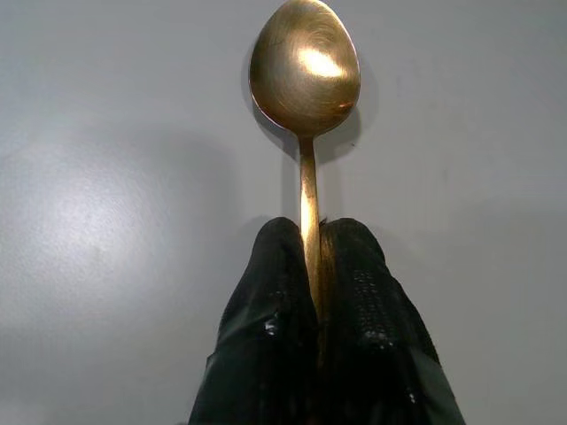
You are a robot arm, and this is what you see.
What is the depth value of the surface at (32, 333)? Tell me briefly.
The surface at (32, 333) sits about 9.3 cm away.
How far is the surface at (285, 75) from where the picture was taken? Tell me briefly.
11.2 cm.
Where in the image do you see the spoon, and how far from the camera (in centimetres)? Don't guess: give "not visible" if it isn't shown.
(305, 80), 11.2 cm
